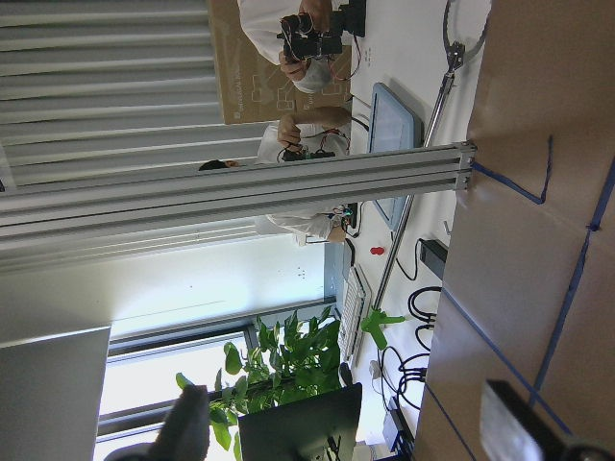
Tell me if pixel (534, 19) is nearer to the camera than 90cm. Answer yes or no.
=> yes
